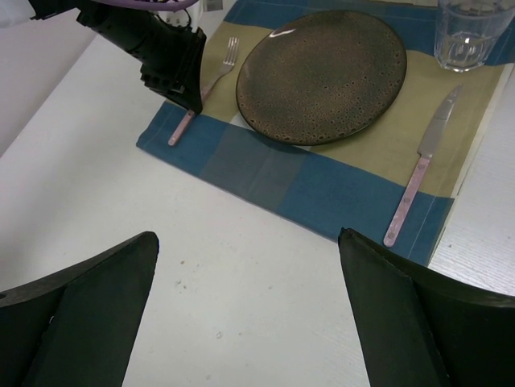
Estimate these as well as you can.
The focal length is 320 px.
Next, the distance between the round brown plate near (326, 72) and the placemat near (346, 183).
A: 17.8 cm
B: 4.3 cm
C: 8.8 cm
A
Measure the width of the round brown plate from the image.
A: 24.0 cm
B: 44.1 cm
A
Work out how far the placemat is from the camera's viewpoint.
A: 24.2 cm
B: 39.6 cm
B
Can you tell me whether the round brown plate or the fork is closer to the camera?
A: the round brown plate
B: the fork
A
